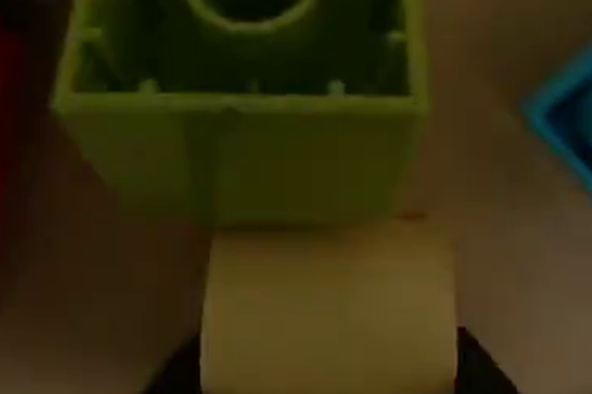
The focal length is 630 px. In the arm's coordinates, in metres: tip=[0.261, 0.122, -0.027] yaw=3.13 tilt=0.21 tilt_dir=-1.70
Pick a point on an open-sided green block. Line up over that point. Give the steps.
Open-sided green block: pixel (240, 136)
Spot straight below the gripper: (328, 367)
Error right in the image ~ -0.009 m
Error up in the image ~ 0.044 m
Image right, in the arm's axes = (cos(yaw), sin(yaw)) = (cos(3.13), sin(3.13)) = (-1.000, 0.012)
Image up, in the arm's axes = (-sin(yaw), cos(yaw)) = (-0.012, -1.000)
Move = error right * image right + error up * image up = -0.009 * (-1.000, 0.012) + 0.044 * (-0.012, -1.000) = (0.008, -0.044) m
Target = tip + move = (0.261, 0.122) + (0.008, -0.044) = (0.269, 0.078) m
Length of the move = sqrt(0.008**2 + (-0.044)**2) = 0.045 m
Lined up before moving (within 0.02 m)? 0.045 >= 0.02, so no
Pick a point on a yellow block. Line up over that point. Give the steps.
Yellow block: pixel (328, 311)
Spot straight below the gripper: (328, 367)
Error right in the image ~ 0.000 m
Error up in the image ~ 0.019 m
Image right, in the arm's axes = (cos(yaw), sin(yaw)) = (cos(3.13), sin(3.13)) = (-1.000, 0.012)
Image up, in the arm's axes = (-sin(yaw), cos(yaw)) = (-0.012, -1.000)
Move = error right * image right + error up * image up = 0.000 * (-1.000, 0.012) + 0.019 * (-0.012, -1.000) = (0.000, -0.019) m
Target = tip + move = (0.261, 0.122) + (0.000, -0.019) = (0.261, 0.103) m
Length of the move = sqrt(0.000**2 + (-0.019)**2) = 0.019 m
Lined up before moving (within 0.02 m)? 0.019 < 0.02, so yes
